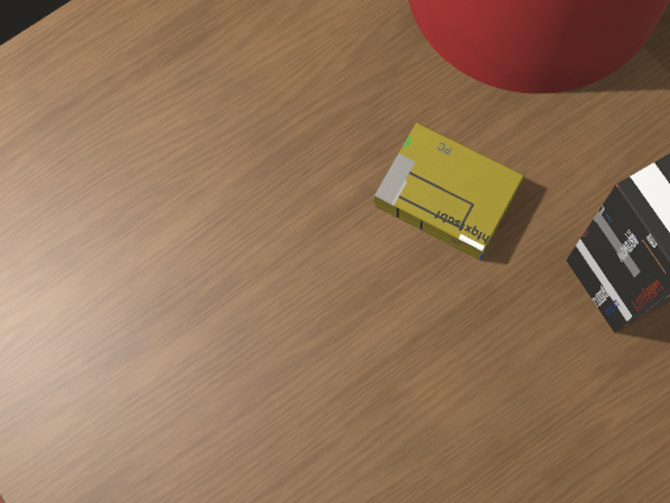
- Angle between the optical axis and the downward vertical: 16 deg
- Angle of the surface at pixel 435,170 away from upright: 90 deg
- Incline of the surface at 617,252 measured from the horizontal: 90 deg
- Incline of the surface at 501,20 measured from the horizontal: 90 deg
